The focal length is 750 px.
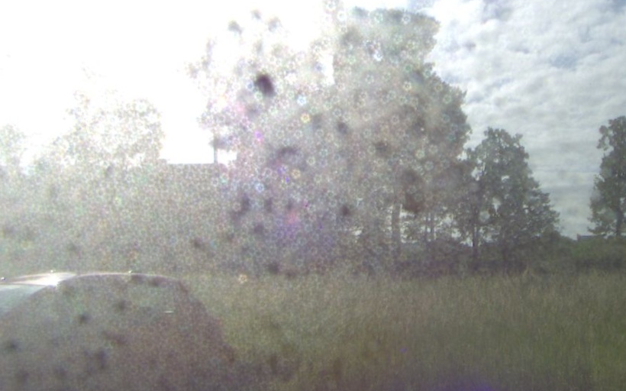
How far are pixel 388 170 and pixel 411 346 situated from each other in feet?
183

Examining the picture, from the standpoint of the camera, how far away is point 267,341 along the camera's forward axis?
9.48 meters

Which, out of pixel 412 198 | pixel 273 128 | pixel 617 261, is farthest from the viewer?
pixel 617 261

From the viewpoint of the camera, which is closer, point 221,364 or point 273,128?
point 221,364

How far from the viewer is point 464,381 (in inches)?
278

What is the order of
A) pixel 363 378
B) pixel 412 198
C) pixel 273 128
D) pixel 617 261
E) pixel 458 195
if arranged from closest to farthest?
pixel 363 378 < pixel 458 195 < pixel 273 128 < pixel 412 198 < pixel 617 261

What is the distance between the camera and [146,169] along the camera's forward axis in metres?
69.5

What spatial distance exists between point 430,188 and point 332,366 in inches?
1696

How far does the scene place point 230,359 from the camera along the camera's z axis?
25.5ft

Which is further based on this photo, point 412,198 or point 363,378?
point 412,198

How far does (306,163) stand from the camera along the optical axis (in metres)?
69.0

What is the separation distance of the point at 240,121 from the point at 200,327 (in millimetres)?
41295

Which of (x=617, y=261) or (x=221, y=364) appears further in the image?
(x=617, y=261)

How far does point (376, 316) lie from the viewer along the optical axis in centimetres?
864

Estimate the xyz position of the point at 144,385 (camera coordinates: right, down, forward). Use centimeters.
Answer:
(-154, 167, 682)

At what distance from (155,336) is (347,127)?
4565 cm

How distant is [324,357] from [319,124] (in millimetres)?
44526

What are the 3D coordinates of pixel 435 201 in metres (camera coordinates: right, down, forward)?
(8.63, 0.38, 52.64)

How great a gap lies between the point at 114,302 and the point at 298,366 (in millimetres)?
2956

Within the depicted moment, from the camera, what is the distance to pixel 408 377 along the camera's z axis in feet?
24.1

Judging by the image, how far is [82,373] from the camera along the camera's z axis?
6.26 meters

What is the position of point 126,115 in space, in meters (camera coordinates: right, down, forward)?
(-17.25, -7.02, 71.43)

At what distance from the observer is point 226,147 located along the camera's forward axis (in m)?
53.9
